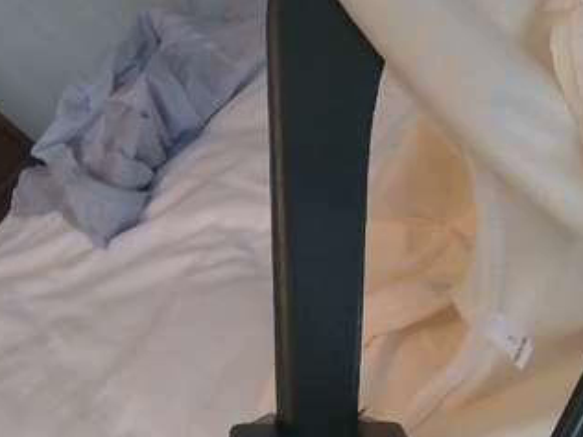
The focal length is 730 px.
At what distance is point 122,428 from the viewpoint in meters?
0.492

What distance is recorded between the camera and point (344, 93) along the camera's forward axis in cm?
19.9

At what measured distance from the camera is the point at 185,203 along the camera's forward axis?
0.704m

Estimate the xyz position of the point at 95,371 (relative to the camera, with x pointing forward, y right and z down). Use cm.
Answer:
(59.5, -16.4, 12.8)

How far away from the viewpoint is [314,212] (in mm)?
199

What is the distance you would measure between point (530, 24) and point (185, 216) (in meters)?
0.522

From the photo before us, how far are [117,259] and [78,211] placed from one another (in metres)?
0.108

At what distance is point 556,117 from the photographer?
0.617ft

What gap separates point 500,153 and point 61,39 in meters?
3.165

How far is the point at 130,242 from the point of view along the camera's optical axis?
0.757 metres

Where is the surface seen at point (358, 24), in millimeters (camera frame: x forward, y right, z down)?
(197, 18, -51)

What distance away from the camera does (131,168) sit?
2.682 ft

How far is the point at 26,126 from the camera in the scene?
10.021 ft

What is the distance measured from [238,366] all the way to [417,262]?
14.2 centimetres

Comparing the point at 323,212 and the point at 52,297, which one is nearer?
the point at 323,212

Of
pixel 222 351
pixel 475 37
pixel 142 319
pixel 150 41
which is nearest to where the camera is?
pixel 475 37

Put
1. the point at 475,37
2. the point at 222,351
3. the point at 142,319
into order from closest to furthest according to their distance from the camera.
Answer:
the point at 475,37 → the point at 222,351 → the point at 142,319

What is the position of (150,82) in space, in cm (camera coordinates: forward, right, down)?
(85.2, -16.4, -15.7)

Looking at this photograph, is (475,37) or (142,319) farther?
(142,319)

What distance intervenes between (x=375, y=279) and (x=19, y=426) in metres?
0.385

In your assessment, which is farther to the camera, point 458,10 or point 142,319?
point 142,319

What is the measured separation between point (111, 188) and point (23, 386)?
0.230m

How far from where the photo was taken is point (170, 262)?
0.642 m
